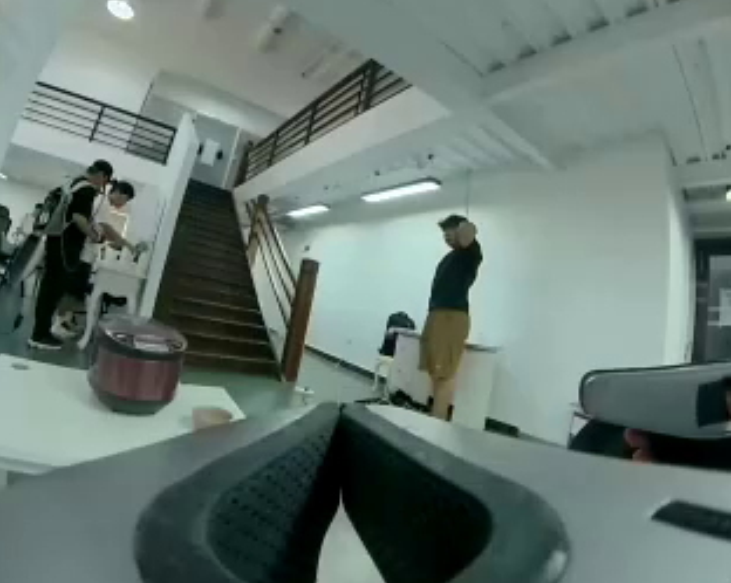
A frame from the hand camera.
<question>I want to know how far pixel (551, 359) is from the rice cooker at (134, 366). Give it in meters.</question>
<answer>2.96 m</answer>
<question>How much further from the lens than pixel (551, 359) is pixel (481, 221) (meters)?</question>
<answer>0.74 m</answer>
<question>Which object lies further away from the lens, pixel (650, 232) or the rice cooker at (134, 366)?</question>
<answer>pixel (650, 232)</answer>
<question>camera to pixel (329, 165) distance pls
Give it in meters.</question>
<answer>3.80 m</answer>
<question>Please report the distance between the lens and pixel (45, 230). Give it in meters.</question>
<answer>2.04 m</answer>
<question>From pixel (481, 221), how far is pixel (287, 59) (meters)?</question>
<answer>6.43 m</answer>
